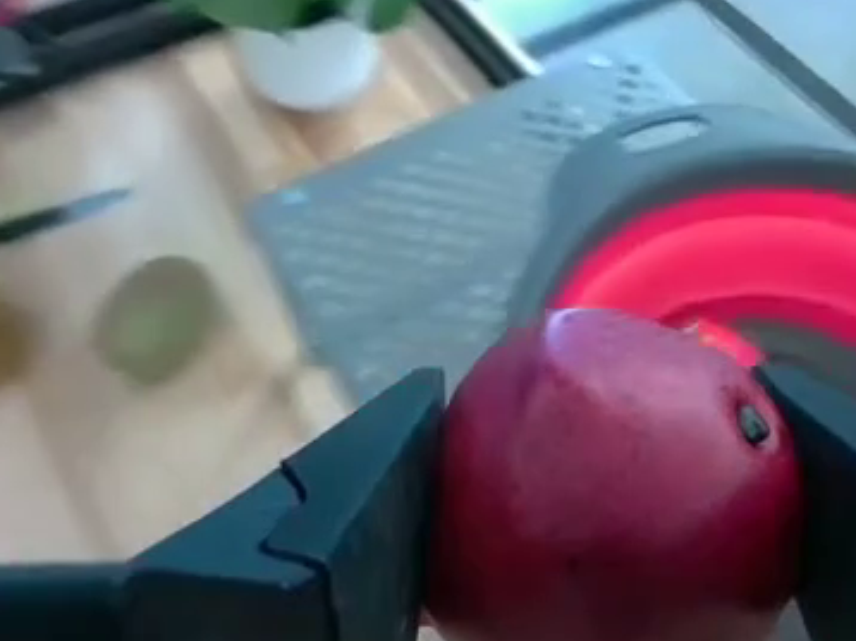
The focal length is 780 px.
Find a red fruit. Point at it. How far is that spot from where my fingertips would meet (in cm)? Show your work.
Where the fingertips would meet: pixel (615, 410), depth ≈ 10.9 cm
Red fruit: pixel (618, 551), depth ≈ 7.9 cm
Ahead = object depth - fingertip depth = 7.9 - 10.9 = -3.0 cm
Right of the fingertips ≈ -0.3 cm
Down from the fingertips ≈ 0.9 cm
Total distance = √(ahead² + right² + down²) = √((-3.0)² + (-0.3)² + 0.9²) = 3.1 cm
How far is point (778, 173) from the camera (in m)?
0.275
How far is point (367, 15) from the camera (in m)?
0.424
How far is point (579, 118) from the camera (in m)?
0.379
